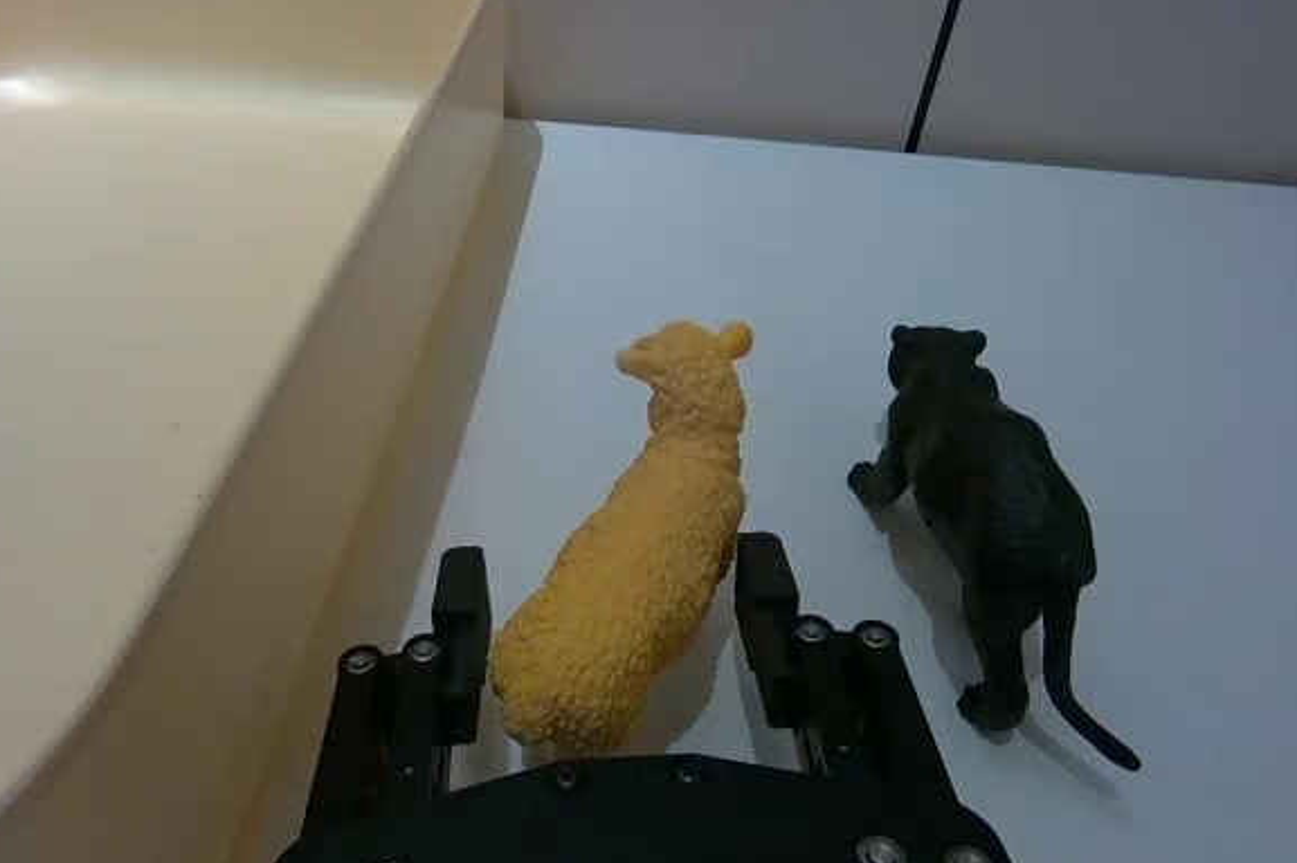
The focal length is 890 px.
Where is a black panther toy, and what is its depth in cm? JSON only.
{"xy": [987, 488], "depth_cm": 16.6}
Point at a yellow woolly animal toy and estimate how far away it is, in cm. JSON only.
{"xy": [639, 536], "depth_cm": 16.2}
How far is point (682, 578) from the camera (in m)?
0.160
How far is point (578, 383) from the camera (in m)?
0.257
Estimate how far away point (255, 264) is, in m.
0.291
